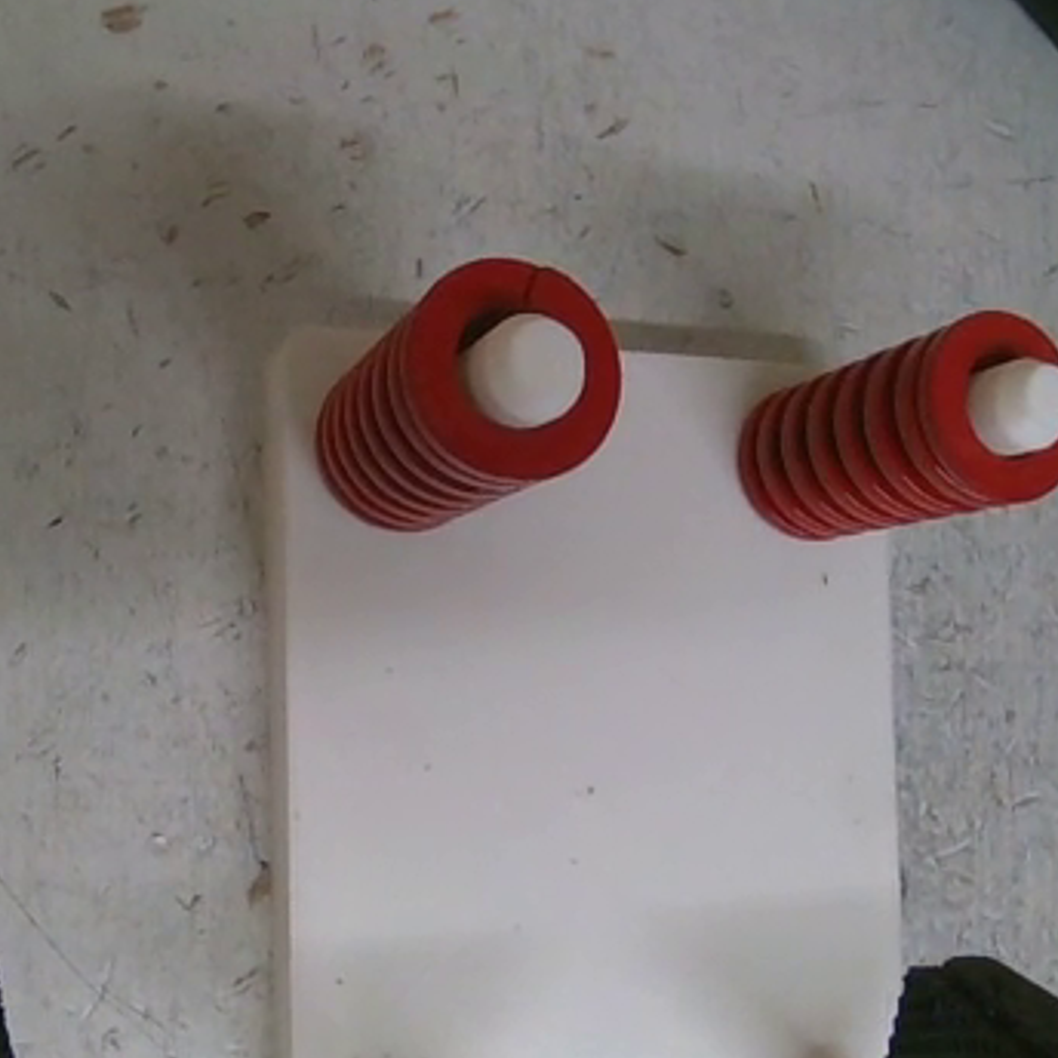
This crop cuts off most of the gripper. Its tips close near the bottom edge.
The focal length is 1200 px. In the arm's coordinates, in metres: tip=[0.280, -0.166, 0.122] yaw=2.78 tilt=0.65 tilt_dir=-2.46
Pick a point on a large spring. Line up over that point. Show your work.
Large spring: pixel (948, 422)
Going straight down, the gripper lands at: (228, 870)
Gap right in the image ≈ 0.095 m
Gap up in the image ≈ 0.068 m
Image right, in the arm's axes = (cos(yaw), sin(yaw)) = (cos(2.78), sin(2.78)) = (-0.935, 0.354)
Image up, in the arm's axes = (-sin(yaw), cos(yaw)) = (-0.354, -0.935)
Move = gap right × image right + gap up × image up = 0.095 × (-0.935, 0.354) + 0.068 × (-0.354, -0.935) = (-0.113, -0.030) m
Target = tip + move = (0.280, -0.166) + (-0.113, -0.030) = (0.167, -0.196) m
Length of the move = √((-0.113)² + (-0.030)²) = 0.117 m
Already lined up (within 0.02 m)? 0.117 ≥ 0.02, so no
